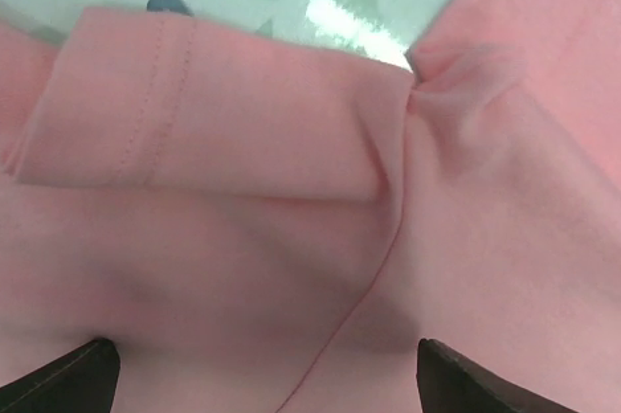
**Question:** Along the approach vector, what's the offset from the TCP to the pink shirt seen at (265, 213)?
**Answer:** 20 mm.

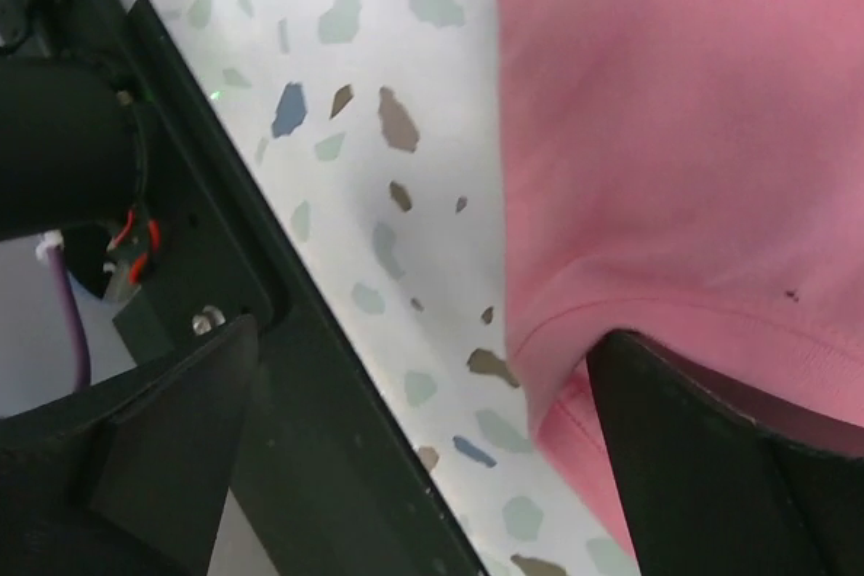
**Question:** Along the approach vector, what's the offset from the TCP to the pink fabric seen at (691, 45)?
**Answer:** 33 mm.

